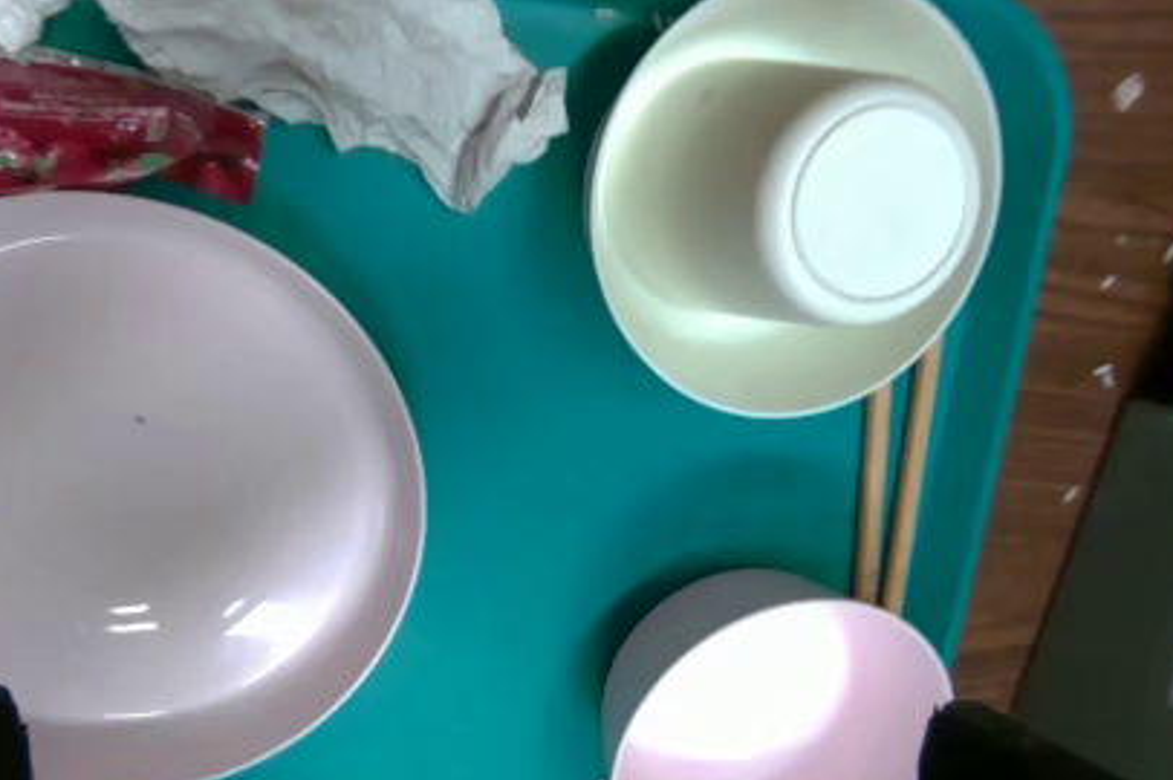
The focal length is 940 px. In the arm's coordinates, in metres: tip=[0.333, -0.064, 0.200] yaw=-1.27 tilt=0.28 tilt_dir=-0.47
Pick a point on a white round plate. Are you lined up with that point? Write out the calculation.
White round plate: at (79, 463)
Going straight down, the gripper lands at: (348, 357)
Gap right in the picture ≈ -0.079 m
Gap up in the picture ≈ -0.032 m
Picture right, in the arm's axes = (cos(yaw), sin(yaw)) = (cos(-1.27), sin(-1.27)) = (0.296, -0.955)
Picture up, in the arm's axes = (-sin(yaw), cos(yaw)) = (0.955, 0.296)
Move = gap right × picture right + gap up × picture up = -0.079 × (0.296, -0.955) + (-0.032) × (0.955, 0.296) = (-0.054, 0.066) m
New position = tip + move = (0.333, -0.064) + (-0.054, 0.066) = (0.279, 0.002) m
Distance to move = √((-0.054)² + 0.066²) = 0.085 m
Lined up (within 0.02 m)? 0.085 ≥ 0.02, so no
